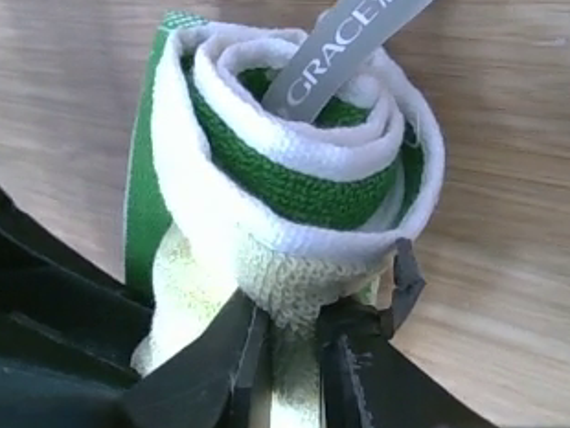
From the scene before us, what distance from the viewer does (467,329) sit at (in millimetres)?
168

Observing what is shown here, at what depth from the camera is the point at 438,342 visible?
0.175m

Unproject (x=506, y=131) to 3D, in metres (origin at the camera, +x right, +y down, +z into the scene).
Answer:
(0.045, -0.017, 0.144)

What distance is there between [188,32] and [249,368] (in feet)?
0.282

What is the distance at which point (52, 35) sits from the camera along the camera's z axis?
24.9cm

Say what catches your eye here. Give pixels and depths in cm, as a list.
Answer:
- small grey label [381, 2]: 14.1 cm
- roll [307, 168]: 12.8 cm

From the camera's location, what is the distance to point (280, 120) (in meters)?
0.131

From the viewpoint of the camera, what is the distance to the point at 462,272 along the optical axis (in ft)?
0.536

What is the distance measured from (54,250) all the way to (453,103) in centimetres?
11.5

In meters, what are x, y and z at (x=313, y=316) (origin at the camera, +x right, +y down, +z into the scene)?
(0.005, 0.018, 0.129)

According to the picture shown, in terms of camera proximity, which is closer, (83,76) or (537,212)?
(537,212)

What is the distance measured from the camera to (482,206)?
6.06 inches

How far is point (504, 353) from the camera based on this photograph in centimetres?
16.3

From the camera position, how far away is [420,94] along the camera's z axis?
15.2 cm

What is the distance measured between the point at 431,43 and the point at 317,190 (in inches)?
1.76

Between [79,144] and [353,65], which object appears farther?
[79,144]

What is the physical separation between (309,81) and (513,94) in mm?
40
